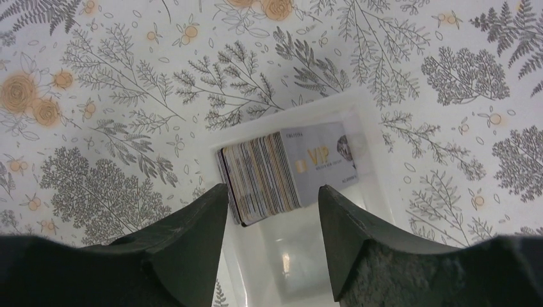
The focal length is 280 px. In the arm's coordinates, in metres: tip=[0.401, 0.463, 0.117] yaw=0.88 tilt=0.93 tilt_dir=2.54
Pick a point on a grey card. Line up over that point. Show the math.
Grey card: at (317, 150)
Going straight down, the gripper lands at: (279, 186)
Offset right in the picture ≈ 0.026 m
Offset up in the picture ≈ 0.025 m
Picture right, in the arm's axes = (cos(yaw), sin(yaw)) = (cos(0.88), sin(0.88)) = (0.637, 0.771)
Picture up, in the arm's axes = (-sin(yaw), cos(yaw)) = (-0.771, 0.637)
Move = offset right × picture right + offset up × picture up = 0.026 × (0.637, 0.771) + 0.025 × (-0.771, 0.637) = (-0.003, 0.036) m
Goal = tip + move = (0.401, 0.463) + (-0.003, 0.036) = (0.398, 0.499) m
Distance to move = √((-0.003)² + 0.036²) = 0.036 m
Lined up before moving (within 0.02 m)? 0.036 ≥ 0.02, so no
